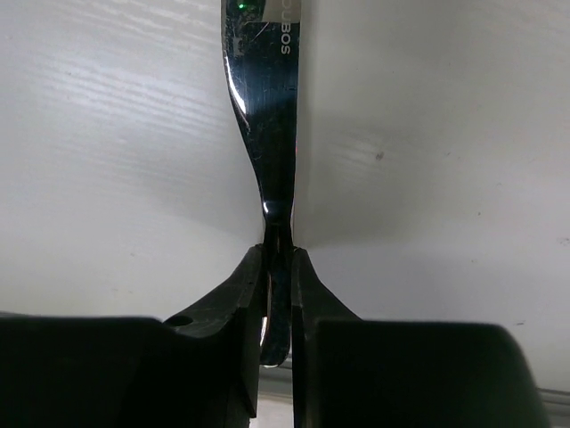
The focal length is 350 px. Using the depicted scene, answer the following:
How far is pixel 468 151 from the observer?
0.420ft

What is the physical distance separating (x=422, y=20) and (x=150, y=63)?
3.27 inches

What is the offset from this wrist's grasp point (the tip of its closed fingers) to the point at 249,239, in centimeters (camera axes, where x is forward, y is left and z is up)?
(0.4, 1.3, 0.7)

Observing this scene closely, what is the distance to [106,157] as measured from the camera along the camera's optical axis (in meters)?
0.13

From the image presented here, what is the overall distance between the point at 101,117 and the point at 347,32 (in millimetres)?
85

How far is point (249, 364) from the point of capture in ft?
0.31

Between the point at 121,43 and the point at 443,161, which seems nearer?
the point at 121,43

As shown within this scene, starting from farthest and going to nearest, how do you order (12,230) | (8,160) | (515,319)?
(515,319)
(12,230)
(8,160)

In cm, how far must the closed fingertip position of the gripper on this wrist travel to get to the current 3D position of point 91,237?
8.2

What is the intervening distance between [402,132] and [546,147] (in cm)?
5.5

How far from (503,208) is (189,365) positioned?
0.14m

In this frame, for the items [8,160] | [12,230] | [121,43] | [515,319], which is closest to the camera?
[121,43]

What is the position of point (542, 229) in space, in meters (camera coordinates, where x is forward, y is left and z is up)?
(0.152, -0.110, -0.008)

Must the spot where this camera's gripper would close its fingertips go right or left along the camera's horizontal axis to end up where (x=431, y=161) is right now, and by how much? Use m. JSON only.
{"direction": "right", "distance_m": 0.058}

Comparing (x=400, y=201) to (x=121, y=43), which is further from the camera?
(x=400, y=201)

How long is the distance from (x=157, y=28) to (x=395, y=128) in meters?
0.08

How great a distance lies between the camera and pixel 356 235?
152 mm

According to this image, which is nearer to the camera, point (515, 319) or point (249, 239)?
point (249, 239)

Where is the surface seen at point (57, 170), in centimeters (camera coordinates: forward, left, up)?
(13.0, 8.9, 1.5)

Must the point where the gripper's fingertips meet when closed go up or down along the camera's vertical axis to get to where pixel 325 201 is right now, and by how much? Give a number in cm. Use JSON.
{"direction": "up", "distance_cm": 2.3}

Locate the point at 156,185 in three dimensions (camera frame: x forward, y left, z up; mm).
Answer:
(135, 53, 10)

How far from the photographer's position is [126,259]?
0.521ft

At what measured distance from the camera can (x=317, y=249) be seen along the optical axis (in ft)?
0.51

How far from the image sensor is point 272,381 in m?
0.23

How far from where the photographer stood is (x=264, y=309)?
0.13 meters

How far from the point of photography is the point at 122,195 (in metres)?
0.14

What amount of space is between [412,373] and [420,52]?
0.10 meters
